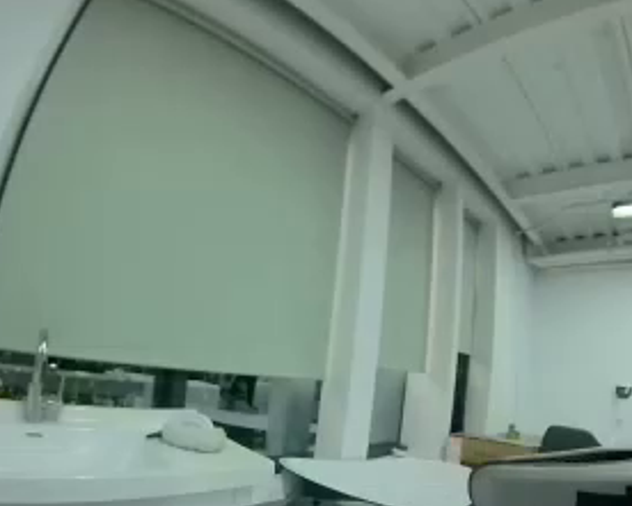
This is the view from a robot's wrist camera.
Please determine how far apart the surface at (101, 246) and the vanity at pixel (8, 486) are. [m] Round it. 0.9
how about the surface at (291, 232), is it farther than 3.2 m from the camera No.
How far from the camera would you say the surface at (475, 271) is, in m? Round it. 3.2
Can you tell how far the vanity at pixel (8, 486) is from the camera, in m? Round it. 0.3
distance camera the surface at (346, 65)
[m] Round it. 2.0
Which object, the surface at (488, 186) or the surface at (280, 259), has more distance to the camera? surface at (488, 186)
I'd like the distance from the camera to the surface at (307, 433). [m] Round it. 2.0
Calculate the distance from the surface at (280, 259) to the surface at (488, 186). [m] Round it. 2.5
